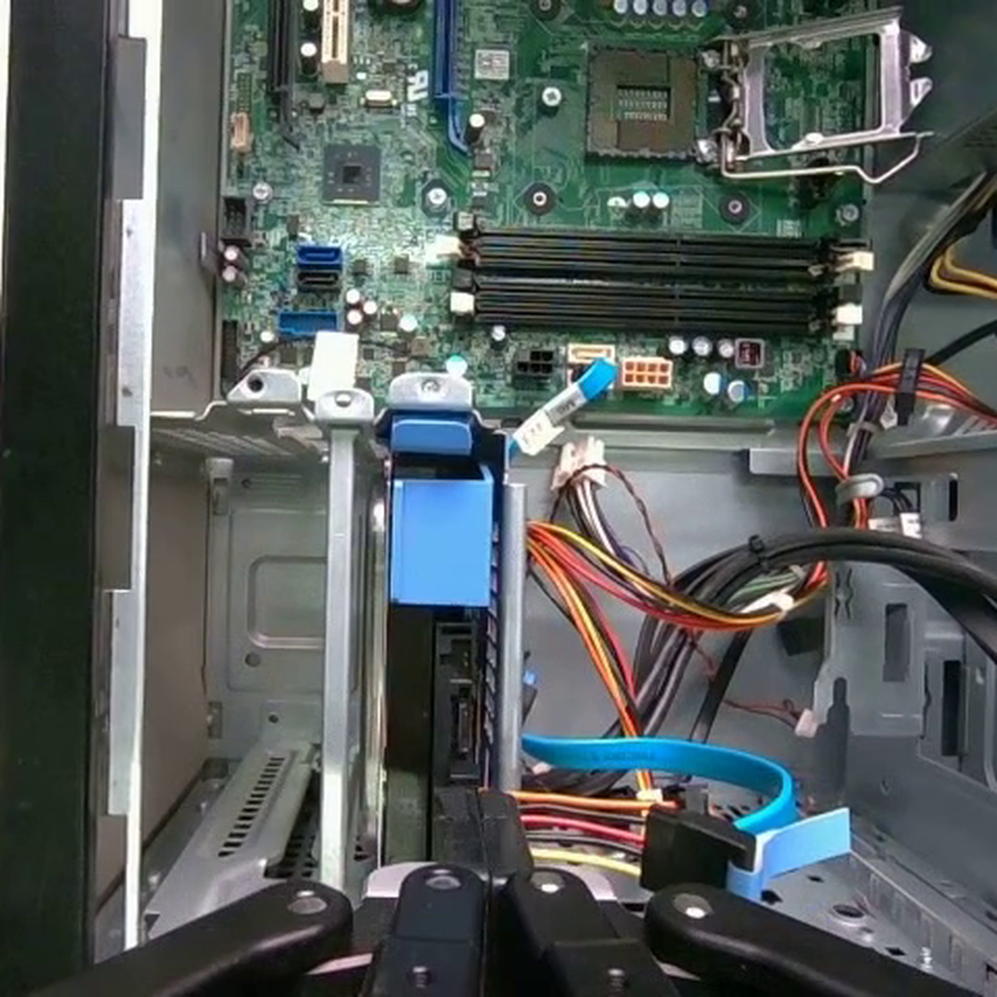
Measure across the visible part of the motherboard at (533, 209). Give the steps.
Actual size ≈ 24.4 cm
Edge pixels: (223, 209), (863, 209)
Size in pixels = 863 - 223 = 640 px
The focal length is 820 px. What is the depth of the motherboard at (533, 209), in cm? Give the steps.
Depth = focal length × actual size / size in pixels = 820 × 24.4 / 640 = 31.3 cm
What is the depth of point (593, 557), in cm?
26.2
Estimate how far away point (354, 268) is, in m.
0.309
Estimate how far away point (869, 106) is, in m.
0.305
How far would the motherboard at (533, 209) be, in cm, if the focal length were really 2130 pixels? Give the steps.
Depth = focal length × actual size / size in pixels = 2130 × 24.4 / 640 = 81.2 cm
